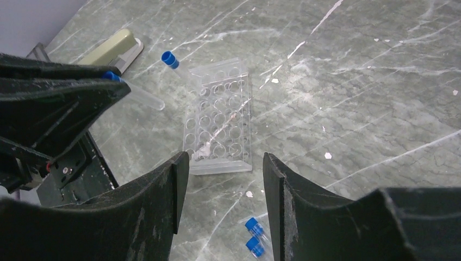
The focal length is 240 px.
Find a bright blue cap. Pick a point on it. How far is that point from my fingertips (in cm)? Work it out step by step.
Where the fingertips would meet: pixel (225, 159), depth ≈ 14.9 cm
Bright blue cap: pixel (168, 58), depth ≈ 25.5 cm
Ahead = object depth - fingertip depth = 25.5 - 14.9 = 10.6 cm
Right of the fingertips ≈ -6.6 cm
Down from the fingertips ≈ -9.5 cm
Total distance = √(ahead² + right² + down²) = √(10.6² + (-6.6)² + (-9.5)²) = 15.7 cm
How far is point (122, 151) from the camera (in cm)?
35.6
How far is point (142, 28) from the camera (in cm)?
43.2
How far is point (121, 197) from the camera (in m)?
0.08
